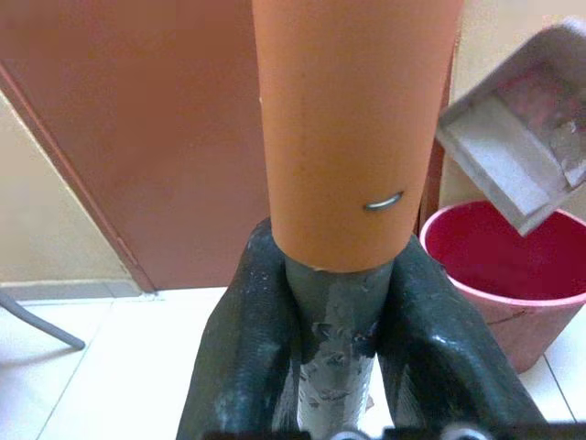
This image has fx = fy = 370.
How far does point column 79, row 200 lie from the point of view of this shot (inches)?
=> Approximately 34.9 inches.
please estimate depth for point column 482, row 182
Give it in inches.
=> It's roughly 26.2 inches from the lens.
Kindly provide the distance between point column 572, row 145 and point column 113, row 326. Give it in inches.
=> Estimated: 45.1 inches.
